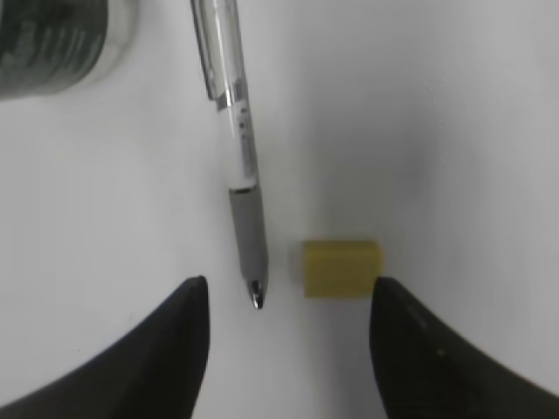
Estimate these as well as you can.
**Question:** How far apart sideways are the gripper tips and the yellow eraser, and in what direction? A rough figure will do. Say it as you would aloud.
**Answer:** Right by two centimetres

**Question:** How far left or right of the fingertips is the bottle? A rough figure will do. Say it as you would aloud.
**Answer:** Left by six centimetres

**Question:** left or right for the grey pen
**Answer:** Left

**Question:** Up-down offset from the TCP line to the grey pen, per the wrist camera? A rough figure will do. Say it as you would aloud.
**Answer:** Up by eight centimetres

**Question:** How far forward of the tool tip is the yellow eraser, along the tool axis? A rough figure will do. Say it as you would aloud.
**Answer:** Five centimetres

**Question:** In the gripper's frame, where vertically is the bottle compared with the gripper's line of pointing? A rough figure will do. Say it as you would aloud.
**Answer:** Up by seven centimetres

